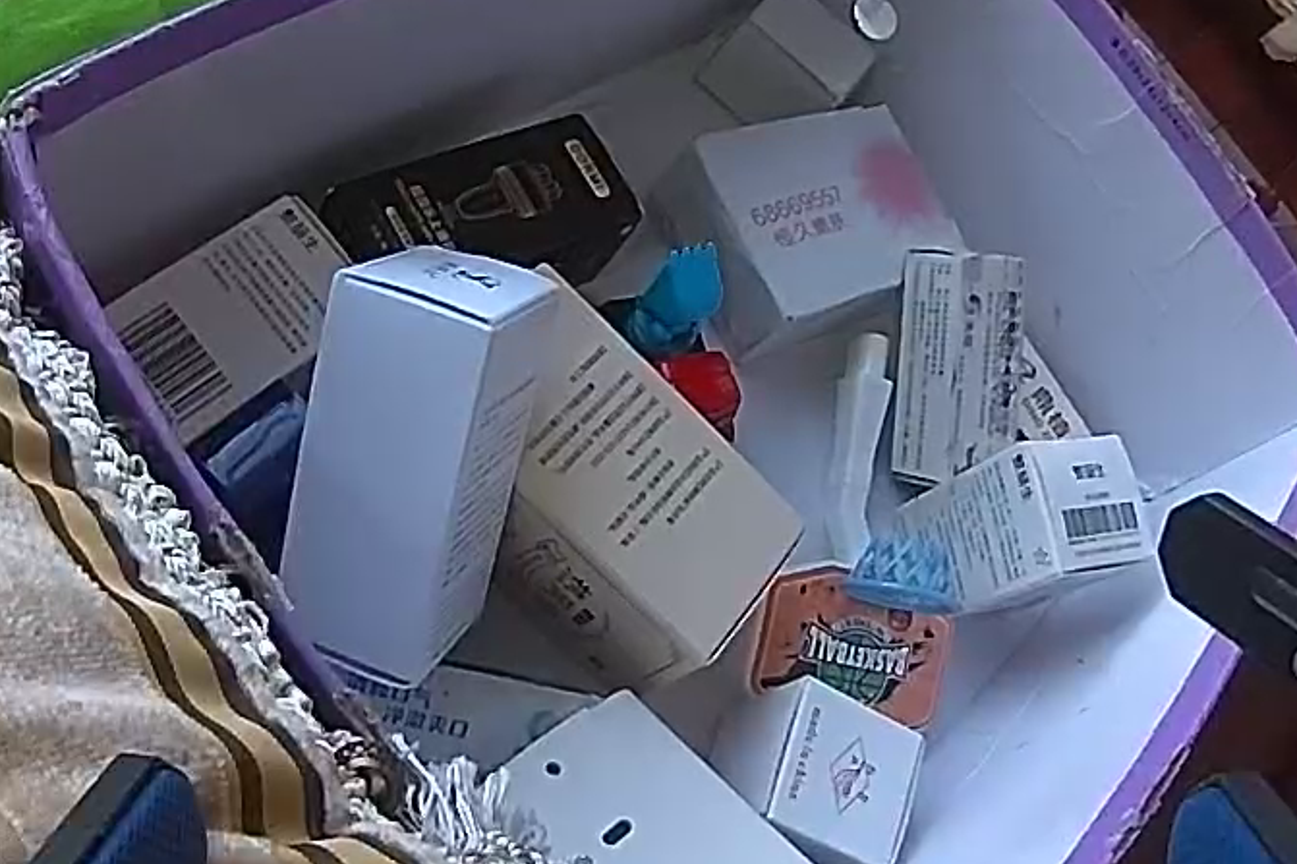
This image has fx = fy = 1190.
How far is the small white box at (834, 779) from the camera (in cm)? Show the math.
True size ≈ 5.4 cm
Edges: (728, 724), (907, 818)
Size in pixels = √((907 − 728)² + (818 − 724)²) = 202 px
Distance from the camera = focal length × true size / size in pixels = 1190 × 5.4 / 202 = 31.8 cm
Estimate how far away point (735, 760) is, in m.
0.308
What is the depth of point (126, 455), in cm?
15.9
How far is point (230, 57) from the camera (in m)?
0.225
